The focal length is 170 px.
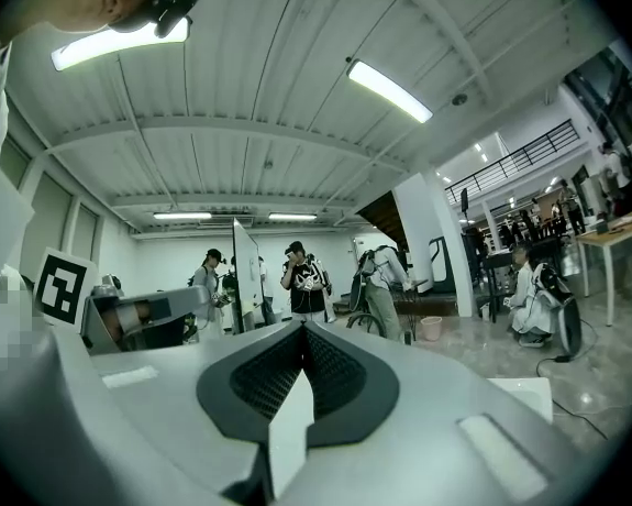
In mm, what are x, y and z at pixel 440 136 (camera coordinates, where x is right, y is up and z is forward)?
(2080, 1860, 2007)

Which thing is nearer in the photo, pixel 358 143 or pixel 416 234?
pixel 358 143

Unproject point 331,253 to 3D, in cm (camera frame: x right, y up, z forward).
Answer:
(47.3, -1.9, 507.6)

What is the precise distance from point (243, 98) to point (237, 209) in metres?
2.641

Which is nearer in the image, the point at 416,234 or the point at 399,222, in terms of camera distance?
the point at 416,234

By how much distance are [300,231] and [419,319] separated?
3598 mm

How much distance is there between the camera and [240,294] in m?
1.231

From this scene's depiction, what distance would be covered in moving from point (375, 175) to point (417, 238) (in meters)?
1.526

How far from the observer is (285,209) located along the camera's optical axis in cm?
399.3

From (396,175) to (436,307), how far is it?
252.1 centimetres

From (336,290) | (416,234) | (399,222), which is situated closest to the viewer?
(416,234)

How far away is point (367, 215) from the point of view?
4.456 m

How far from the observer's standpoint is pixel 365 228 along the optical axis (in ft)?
17.469

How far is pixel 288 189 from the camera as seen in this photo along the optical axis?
10.291 feet

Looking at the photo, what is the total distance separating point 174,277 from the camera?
3196 millimetres

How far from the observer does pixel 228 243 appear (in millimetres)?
3843

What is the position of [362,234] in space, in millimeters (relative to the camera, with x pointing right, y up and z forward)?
(1516, 585, 5317)

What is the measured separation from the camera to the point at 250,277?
1.693 meters

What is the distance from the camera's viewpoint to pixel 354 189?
3.581 meters

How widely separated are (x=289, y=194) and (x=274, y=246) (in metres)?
1.636

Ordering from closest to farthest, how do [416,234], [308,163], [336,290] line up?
[308,163]
[416,234]
[336,290]

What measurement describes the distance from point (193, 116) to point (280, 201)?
2222 mm
